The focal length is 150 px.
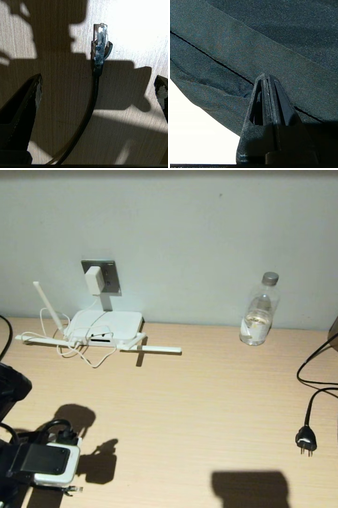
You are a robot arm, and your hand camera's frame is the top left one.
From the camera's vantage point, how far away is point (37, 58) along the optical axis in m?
0.146

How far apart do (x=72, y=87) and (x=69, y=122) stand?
0.048 metres

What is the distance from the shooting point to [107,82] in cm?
15.1

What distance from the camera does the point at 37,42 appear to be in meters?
0.138

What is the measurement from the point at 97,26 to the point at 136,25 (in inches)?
1.30

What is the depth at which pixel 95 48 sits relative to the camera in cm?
12.3

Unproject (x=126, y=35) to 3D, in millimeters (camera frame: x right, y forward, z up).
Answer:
(36, 129, 42)

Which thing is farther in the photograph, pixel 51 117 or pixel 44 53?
pixel 51 117

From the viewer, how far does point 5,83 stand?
0.166 meters

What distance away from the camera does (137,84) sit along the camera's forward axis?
14.9 cm

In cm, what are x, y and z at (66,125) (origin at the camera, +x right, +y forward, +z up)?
(-2.1, 18.5, -5.1)

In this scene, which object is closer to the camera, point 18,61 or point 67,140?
point 18,61

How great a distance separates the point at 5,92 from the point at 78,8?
0.396 feet

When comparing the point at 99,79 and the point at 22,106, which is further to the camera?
the point at 99,79

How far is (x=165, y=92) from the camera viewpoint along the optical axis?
0.114 metres

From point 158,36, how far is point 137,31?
0.74 inches

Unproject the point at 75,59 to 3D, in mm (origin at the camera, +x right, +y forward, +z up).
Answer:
(-8, 142, 23)

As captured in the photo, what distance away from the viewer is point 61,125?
7.31 inches

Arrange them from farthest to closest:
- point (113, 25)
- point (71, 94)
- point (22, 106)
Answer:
point (71, 94) → point (113, 25) → point (22, 106)

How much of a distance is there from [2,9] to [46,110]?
108 millimetres

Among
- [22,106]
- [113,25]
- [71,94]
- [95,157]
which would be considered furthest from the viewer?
[95,157]

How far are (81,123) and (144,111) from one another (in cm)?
7.2

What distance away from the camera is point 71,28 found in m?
0.129
